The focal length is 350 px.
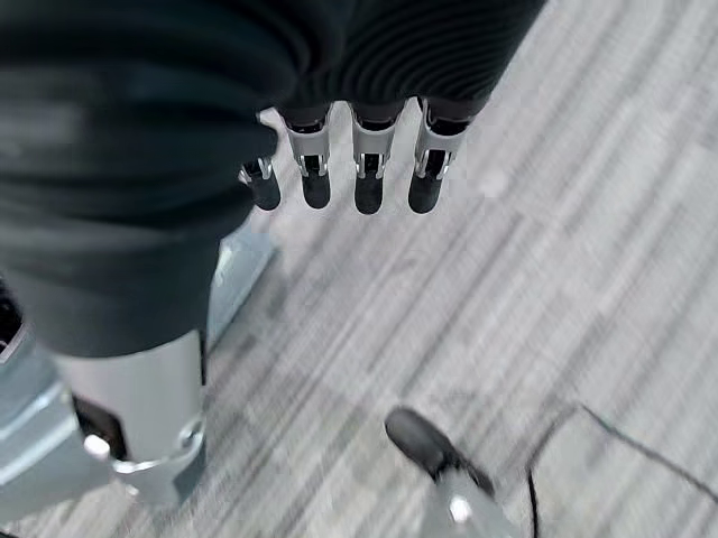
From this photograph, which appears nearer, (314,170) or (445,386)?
(314,170)

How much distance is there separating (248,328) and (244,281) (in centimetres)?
8.8

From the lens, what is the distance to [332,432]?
0.59 meters

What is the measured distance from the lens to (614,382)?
1.771 ft

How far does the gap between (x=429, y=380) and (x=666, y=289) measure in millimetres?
393

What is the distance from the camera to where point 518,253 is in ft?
1.91

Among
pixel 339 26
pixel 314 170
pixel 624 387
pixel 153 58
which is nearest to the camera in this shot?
pixel 153 58

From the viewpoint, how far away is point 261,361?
62.5 cm

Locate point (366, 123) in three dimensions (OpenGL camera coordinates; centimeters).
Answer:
(1.0, 6.7, -14.6)

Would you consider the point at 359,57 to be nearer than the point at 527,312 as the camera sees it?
Yes

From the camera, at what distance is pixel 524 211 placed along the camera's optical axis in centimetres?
58.6

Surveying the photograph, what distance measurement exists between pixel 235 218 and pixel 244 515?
0.69 meters

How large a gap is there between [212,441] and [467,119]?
0.66 metres

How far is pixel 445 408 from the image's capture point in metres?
0.58

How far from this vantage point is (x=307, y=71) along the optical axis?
0.07 meters

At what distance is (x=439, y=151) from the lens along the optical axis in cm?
14.6

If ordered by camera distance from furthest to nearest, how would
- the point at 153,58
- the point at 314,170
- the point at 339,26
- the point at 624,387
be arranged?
the point at 624,387, the point at 314,170, the point at 339,26, the point at 153,58

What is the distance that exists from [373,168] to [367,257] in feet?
1.44

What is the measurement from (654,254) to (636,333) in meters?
0.13

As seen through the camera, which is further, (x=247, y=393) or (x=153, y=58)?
(x=247, y=393)

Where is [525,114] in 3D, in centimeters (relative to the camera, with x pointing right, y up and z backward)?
(31.4, 29.0, -60.1)

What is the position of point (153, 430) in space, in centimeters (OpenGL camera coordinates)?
(-3.4, -2.7, -6.4)

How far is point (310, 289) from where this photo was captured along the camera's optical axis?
62.6 cm
